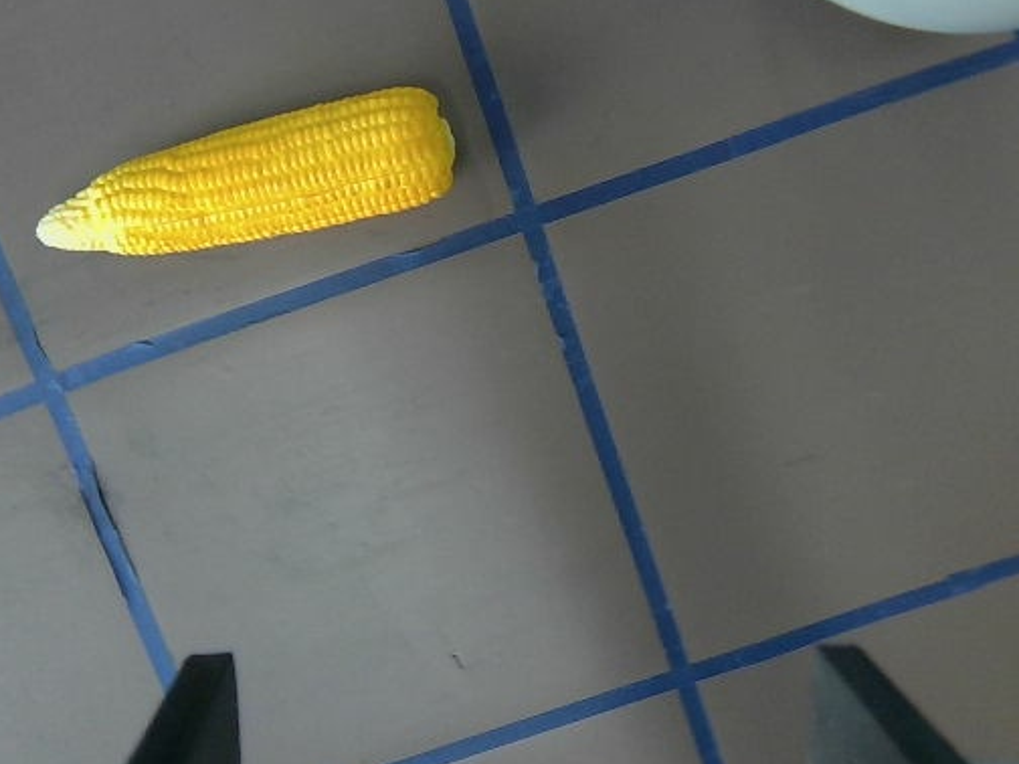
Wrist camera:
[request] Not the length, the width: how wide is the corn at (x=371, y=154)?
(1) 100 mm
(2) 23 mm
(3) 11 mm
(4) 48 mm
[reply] 4
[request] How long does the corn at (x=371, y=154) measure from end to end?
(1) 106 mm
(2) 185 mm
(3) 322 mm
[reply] 2
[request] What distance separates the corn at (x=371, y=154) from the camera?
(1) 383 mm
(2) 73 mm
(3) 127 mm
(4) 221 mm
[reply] 1
